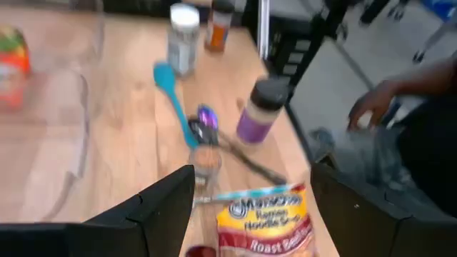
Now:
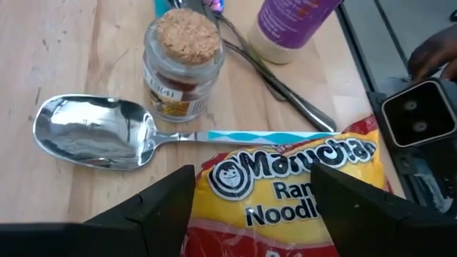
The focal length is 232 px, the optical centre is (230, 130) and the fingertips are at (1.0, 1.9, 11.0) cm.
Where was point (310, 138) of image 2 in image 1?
[270, 194]
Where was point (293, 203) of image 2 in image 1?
[264, 220]
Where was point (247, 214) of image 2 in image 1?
[244, 225]
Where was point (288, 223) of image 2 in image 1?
[262, 228]
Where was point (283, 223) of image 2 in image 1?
[260, 228]
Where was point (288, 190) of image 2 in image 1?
[262, 214]
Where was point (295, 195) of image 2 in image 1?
[265, 216]
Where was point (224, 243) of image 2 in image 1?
[235, 238]
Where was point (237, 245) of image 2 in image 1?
[241, 239]
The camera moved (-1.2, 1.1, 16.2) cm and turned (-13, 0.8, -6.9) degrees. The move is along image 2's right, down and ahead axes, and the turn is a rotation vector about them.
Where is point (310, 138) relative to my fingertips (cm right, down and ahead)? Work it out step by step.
Match in image 1: (270, 194)
Lens distortion: small
With the camera's turn undone = (270, 194) rotated by (13, -0.8, 6.9) degrees = (261, 144)
Shift in x = 261 - 310 = -49 px
Pixels from centre = 261 - 230 = 31 px
Depth = (focal length * move right - pixels from centre * move ahead) / shift = (232 * (-1.2) - 31 * 16.2) / (-49) = (-278.4 - 502.2) / (-49) = -780.6 / (-49) = 15.9 cm
Right of the camera = (x - centre x) * depth / focal length = (310 - 230) * 15.9 / 232 = 5.5 cm
Down from the camera = (y - centre y) * depth / focal length = (138 - 130) * 15.9 / 232 = 0.5 cm
From the fingertips = (right, down, depth) - fingertips = (5.5, 0.5, 15.9) - (1.0, 1.9, 11.0) = (4.5, -1.4, 4.9) cm
If I closed now, would that point be between the fingertips? no
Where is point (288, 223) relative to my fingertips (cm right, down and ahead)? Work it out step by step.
Match in image 1: (262, 228)
Lens distortion: small
With the camera's turn undone = (262, 228) rotated by (13, -0.8, 6.9) degrees = (249, 173)
Shift in y = 173 - 223 = -50 px
Pixels from centre = 173 - 130 = 43 px
Depth = (focal length * move down - pixels from centre * move ahead) / shift = (232 * 1.1 - 43 * 16.2) / (-50) = (255.2 - 696.6) / (-50) = -441.4 / (-50) = 8.8 cm
Right of the camera = (x - centre x) * depth / focal length = (288 - 230) * 8.8 / 232 = 2.2 cm
Down from the camera = (y - centre y) * depth / focal length = (223 - 130) * 8.8 / 232 = 3.5 cm
From the fingertips = (right, down, depth) - fingertips = (2.2, 3.5, 8.8) - (1.0, 1.9, 11.0) = (1.2, 1.6, -2.2) cm
If I closed now, would that point be between the fingertips? maybe
